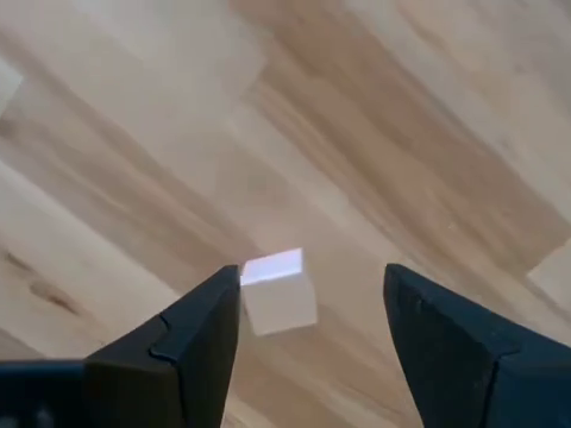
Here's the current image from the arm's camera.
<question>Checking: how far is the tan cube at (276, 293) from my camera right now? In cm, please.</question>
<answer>17.9 centimetres</answer>
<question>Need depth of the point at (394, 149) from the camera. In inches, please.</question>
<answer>7.3 inches</answer>
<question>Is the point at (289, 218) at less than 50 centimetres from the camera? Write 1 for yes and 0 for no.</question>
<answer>1</answer>
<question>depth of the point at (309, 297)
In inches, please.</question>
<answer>7.1 inches</answer>
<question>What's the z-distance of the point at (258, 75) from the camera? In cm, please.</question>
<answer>18.0 centimetres</answer>
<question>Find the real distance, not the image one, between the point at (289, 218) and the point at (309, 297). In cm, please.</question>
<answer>4.2 centimetres</answer>
